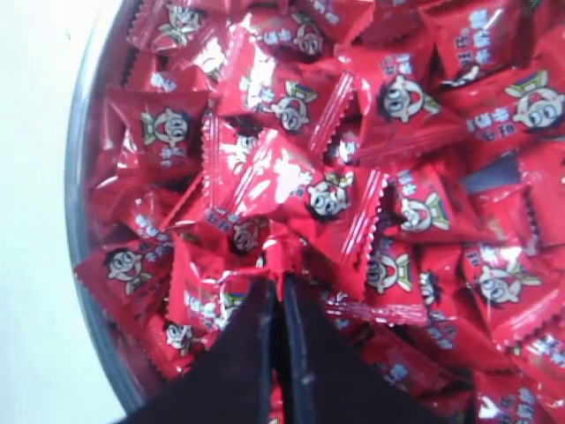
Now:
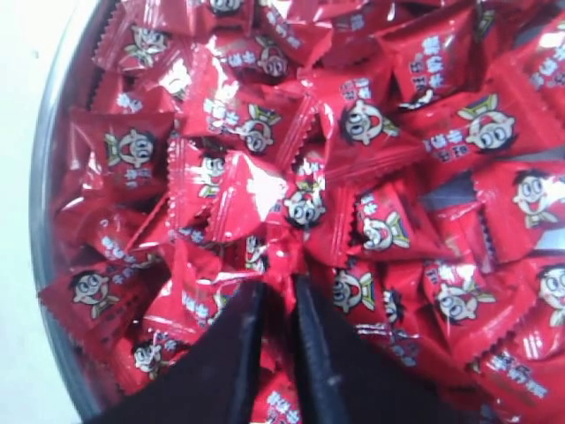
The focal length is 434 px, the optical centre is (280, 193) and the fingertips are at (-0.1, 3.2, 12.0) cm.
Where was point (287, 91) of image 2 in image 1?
[324, 68]
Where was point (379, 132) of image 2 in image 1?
[419, 109]
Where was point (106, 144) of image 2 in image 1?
[142, 122]
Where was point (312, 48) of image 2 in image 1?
[351, 23]
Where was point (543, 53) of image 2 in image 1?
out of view
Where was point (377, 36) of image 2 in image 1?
[420, 10]
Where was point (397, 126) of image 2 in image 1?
[439, 103]
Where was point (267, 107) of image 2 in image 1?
[303, 84]
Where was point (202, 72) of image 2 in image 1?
[238, 50]
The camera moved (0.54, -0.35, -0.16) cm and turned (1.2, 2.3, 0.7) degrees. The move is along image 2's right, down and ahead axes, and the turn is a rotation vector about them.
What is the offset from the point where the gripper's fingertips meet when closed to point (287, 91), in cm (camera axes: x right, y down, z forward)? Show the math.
Same point in image 1: (324, 68)
Lens distortion: small
Corrected for the turn = (324, 68) rotated by (-1.2, -2.3, -0.7) degrees = (305, 78)
Disparity in x = 305 − 287 = 18 px
Pixels from centre = 305 − 280 = 25 px
Depth = (focal length × move right − pixels from centre × move ahead) / disparity = (434 × 0.54 − 25 × (-0.16)) / 18 = (234.36 − (-4)) / 18 = 238.36 / 18 = 13.2 cm
Right of the camera = (x − centre x) × depth / focal length = (287 − 280) × 13.2 / 434 = 0.2 cm
Down from the camera = (y − centre y) × depth / focal length = (91 − 193) × 13.2 / 434 = -3.1 cm
From the fingertips = (right, down, depth) − fingertips = (0.2, -3.1, 13.2) − (-0.1, 3.2, 12.0) = (0.3, -6.3, 1.2) cm
Between the fingers? no
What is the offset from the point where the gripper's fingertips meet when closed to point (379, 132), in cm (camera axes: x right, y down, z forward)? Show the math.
Same point in image 1: (419, 109)
Lens distortion: small
Corrected for the turn = (419, 109) rotated by (-1.2, -2.3, -0.7) degrees = (399, 118)
Disparity in x = 399 − 379 = 20 px
Pixels from centre = 399 − 280 = 119 px
Depth = (focal length × move right − pixels from centre × move ahead) / disparity = (434 × 0.54 − 119 × (-0.16)) / 20 = (234.36 − (-19.04)) / 20 = 253.4 / 20 = 12.7 cm
Right of the camera = (x − centre x) × depth / focal length = (379 − 280) × 12.7 / 434 = 2.9 cm
Down from the camera = (y − centre y) × depth / focal length = (132 − 193) × 12.7 / 434 = -1.8 cm
From the fingertips = (right, down, depth) − fingertips = (2.9, -1.8, 12.7) − (-0.1, 3.2, 12.0) = (3.0, -5.0, 0.7) cm
Between the fingers? no
